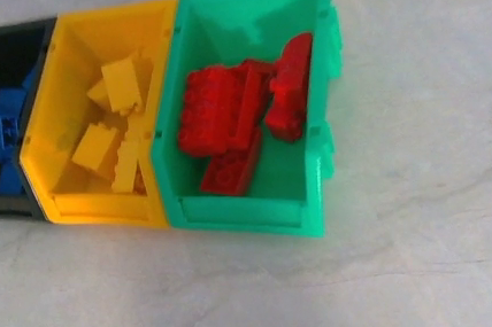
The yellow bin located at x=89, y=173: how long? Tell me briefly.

Around 18.4cm, longest side.

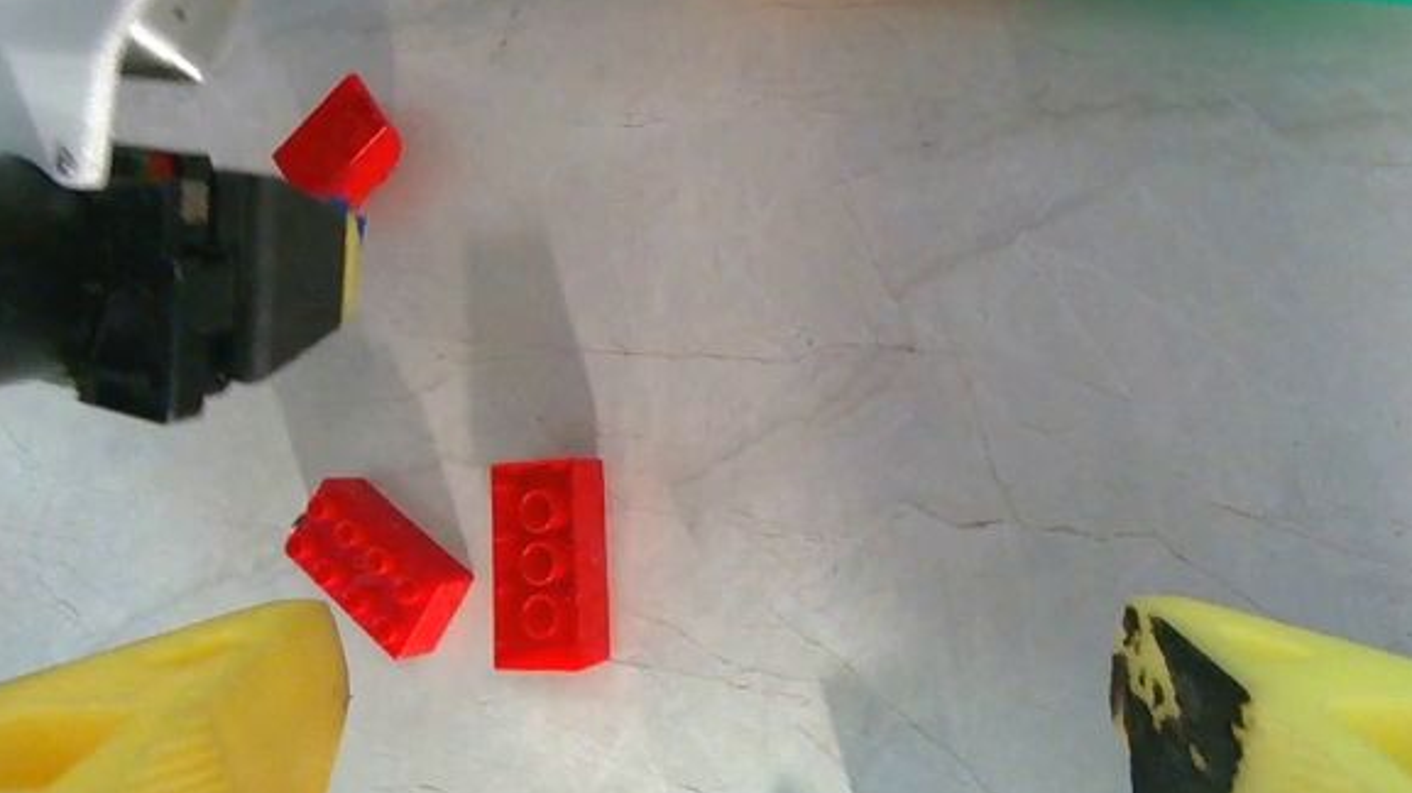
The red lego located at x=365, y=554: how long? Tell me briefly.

Around 6.4cm, longest side.

